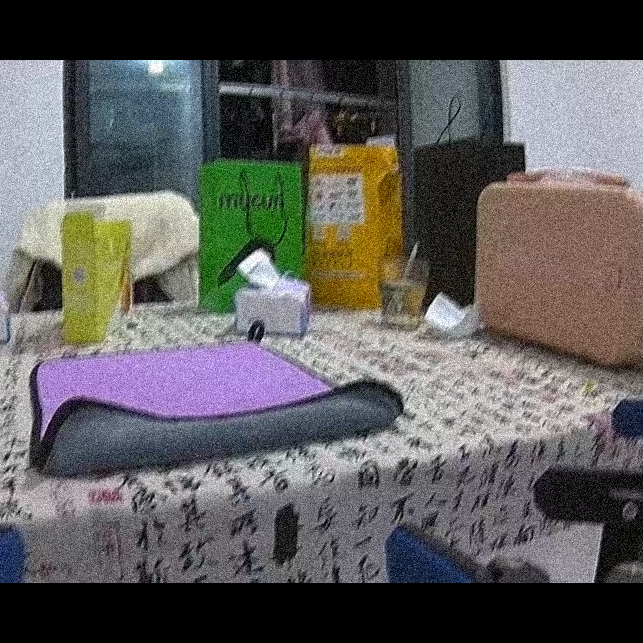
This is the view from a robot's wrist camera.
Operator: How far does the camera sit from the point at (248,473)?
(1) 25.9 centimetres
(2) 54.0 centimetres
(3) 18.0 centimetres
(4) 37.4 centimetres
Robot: (4) 37.4 centimetres
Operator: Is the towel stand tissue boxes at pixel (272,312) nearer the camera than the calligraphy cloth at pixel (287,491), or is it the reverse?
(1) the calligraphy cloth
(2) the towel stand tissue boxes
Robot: (1) the calligraphy cloth
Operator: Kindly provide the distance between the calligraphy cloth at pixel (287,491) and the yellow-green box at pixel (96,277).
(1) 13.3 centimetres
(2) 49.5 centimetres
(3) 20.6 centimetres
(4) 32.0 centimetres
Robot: (2) 49.5 centimetres
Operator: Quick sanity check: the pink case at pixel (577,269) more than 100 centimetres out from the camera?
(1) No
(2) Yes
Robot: (1) No
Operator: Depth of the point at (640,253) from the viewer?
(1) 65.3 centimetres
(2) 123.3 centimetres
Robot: (1) 65.3 centimetres
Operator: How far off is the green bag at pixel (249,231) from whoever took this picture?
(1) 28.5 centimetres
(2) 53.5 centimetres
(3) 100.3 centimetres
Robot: (3) 100.3 centimetres
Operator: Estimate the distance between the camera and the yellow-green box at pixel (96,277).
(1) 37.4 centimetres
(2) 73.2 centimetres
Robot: (2) 73.2 centimetres
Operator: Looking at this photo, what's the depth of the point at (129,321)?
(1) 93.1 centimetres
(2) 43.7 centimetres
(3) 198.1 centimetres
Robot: (1) 93.1 centimetres
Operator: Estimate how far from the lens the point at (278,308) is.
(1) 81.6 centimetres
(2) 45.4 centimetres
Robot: (1) 81.6 centimetres
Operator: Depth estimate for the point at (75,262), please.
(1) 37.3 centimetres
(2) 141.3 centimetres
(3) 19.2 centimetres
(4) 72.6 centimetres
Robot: (4) 72.6 centimetres
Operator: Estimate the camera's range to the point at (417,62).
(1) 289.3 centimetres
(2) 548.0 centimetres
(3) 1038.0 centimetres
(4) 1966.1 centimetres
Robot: (1) 289.3 centimetres
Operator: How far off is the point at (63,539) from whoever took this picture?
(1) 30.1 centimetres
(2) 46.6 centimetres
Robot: (1) 30.1 centimetres
